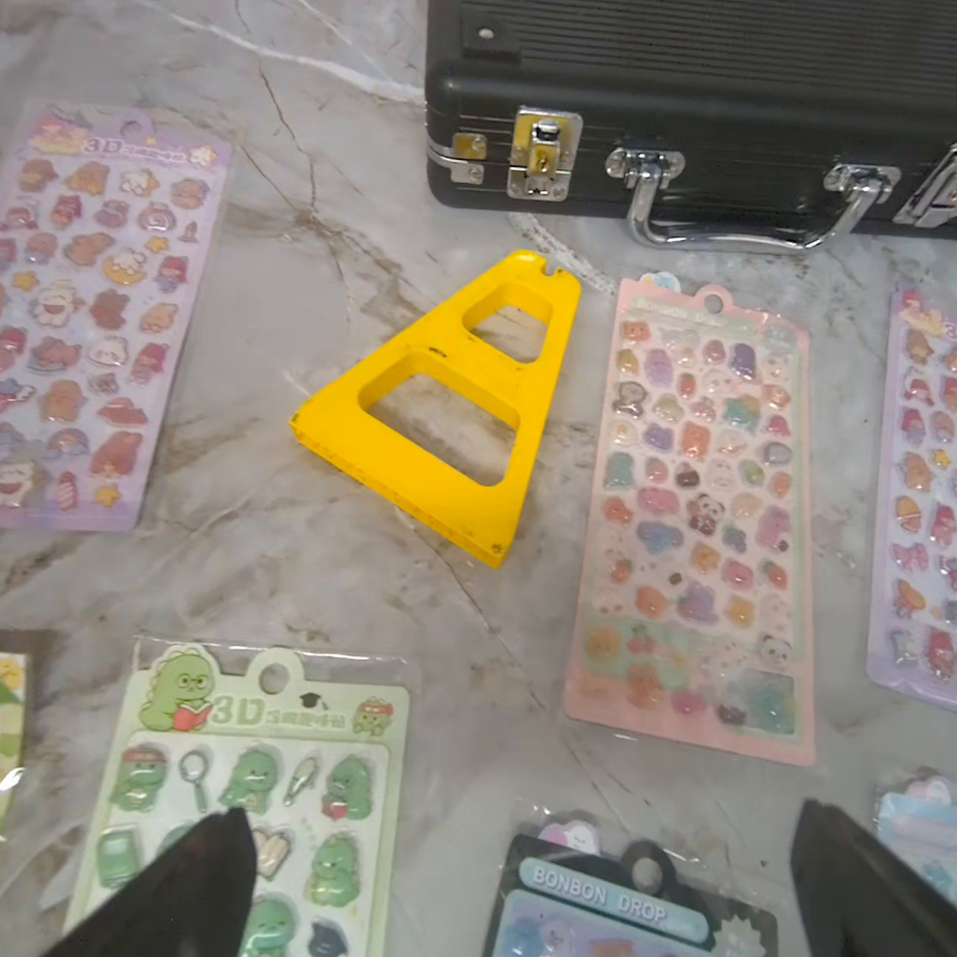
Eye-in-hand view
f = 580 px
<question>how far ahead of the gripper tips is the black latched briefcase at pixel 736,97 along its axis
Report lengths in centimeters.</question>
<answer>22.8 centimeters more.</answer>
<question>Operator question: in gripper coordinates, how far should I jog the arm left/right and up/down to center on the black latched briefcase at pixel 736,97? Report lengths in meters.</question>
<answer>Move the gripper 0.087 meters right and 0.125 meters up.</answer>
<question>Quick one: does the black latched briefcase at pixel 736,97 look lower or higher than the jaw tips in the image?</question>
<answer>In the image, the black latched briefcase at pixel 736,97 appears higher than the jaw tips.</answer>
